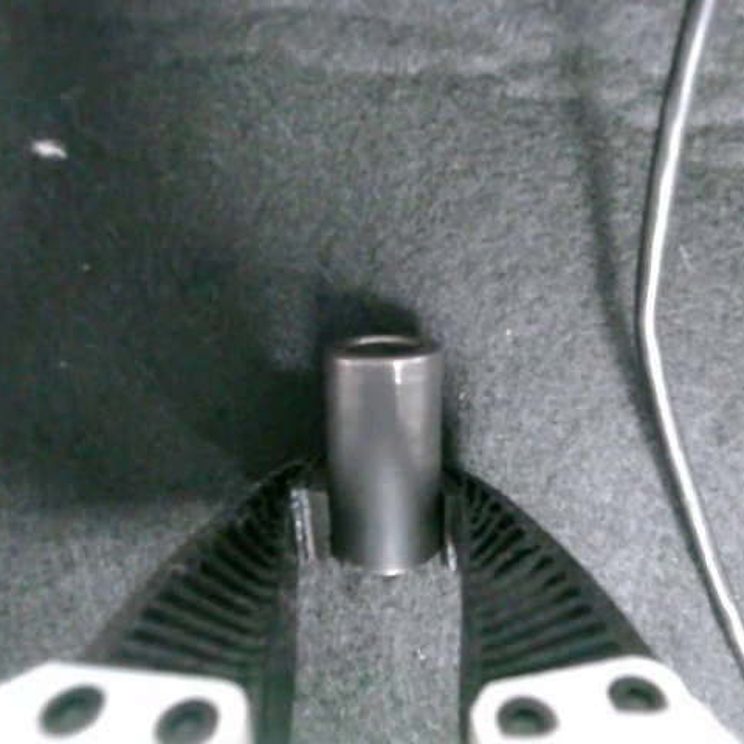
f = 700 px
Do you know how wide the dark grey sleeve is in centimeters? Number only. 1.8
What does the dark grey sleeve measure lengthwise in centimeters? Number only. 3.8
